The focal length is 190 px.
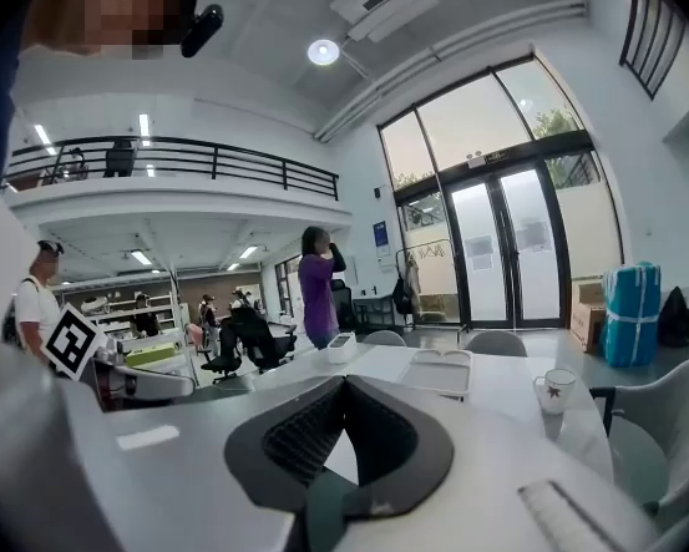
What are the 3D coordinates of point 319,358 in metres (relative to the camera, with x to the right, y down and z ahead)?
(-0.126, 0.414, 0.896)

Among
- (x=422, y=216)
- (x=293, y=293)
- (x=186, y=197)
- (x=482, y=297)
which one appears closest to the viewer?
(x=186, y=197)

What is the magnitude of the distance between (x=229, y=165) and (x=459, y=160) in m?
3.677

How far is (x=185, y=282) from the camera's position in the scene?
4.450 meters

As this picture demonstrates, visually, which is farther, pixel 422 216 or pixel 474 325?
pixel 422 216

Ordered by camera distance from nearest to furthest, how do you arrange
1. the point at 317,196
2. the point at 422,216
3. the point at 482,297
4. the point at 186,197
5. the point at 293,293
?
the point at 186,197
the point at 482,297
the point at 422,216
the point at 317,196
the point at 293,293

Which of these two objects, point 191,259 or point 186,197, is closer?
point 186,197

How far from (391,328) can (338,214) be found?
96.49 inches

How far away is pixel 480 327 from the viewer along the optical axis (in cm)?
252.6

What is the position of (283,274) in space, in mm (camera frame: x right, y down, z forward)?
(-1719, -42, 5181)

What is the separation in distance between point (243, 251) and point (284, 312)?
2030 mm

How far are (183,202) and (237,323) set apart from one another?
1.840 metres

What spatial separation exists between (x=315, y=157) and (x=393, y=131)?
1.725 m

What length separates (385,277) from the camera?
11.296ft

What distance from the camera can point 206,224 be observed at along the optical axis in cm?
293.4

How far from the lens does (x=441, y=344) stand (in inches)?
92.38

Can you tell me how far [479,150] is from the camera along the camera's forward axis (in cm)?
225.0

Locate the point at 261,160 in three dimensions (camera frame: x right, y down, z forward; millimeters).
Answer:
(-1487, -2080, 2945)

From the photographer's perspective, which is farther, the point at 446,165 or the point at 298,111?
the point at 298,111

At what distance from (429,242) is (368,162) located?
2.019 metres

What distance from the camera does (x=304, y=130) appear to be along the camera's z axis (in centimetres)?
367.6

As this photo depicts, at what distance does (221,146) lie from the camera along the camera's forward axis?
2.443 metres

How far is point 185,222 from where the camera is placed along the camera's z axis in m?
2.536
